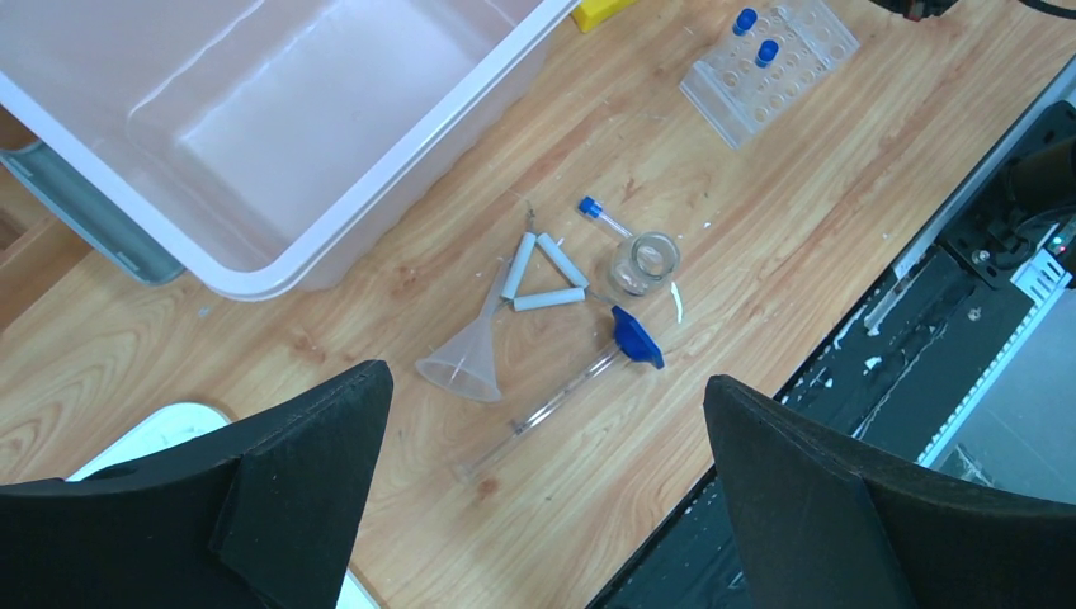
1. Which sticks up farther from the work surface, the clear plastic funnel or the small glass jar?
the small glass jar
